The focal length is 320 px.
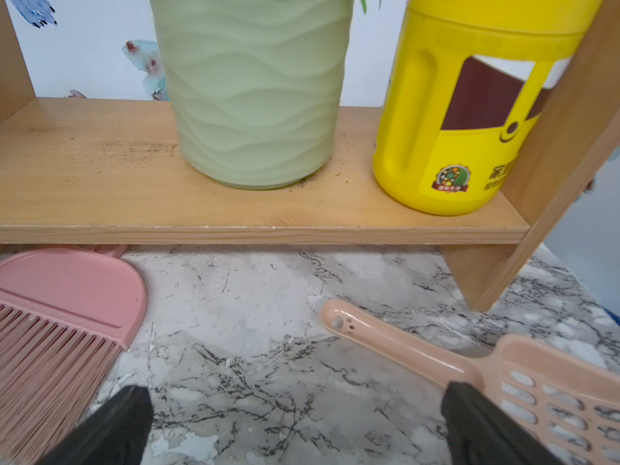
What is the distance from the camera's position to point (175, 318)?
202 millimetres

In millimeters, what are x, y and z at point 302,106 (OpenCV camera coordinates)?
(-4, -58, 154)

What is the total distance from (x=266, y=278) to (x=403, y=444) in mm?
125

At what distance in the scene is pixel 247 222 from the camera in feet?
0.547

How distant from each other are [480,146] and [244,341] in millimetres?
163

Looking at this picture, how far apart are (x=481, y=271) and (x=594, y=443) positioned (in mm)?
96

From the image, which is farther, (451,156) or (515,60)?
(451,156)

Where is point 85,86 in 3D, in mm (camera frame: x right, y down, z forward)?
(-314, -190, 411)

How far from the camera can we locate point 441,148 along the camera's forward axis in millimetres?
157

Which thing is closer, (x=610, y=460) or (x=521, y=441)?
(x=521, y=441)

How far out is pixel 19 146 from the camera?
0.196 metres

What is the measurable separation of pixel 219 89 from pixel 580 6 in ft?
0.471

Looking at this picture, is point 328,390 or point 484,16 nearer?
point 484,16

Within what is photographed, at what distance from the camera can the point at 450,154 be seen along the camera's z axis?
15.7 cm

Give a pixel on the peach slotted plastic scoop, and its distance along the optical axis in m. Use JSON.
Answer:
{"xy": [396, 335], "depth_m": 0.194}

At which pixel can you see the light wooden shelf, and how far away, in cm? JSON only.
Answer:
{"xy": [127, 175], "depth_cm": 18.4}

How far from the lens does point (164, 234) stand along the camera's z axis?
0.162m

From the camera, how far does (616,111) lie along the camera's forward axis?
14.4 cm

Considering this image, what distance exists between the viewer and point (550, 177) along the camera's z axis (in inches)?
6.89
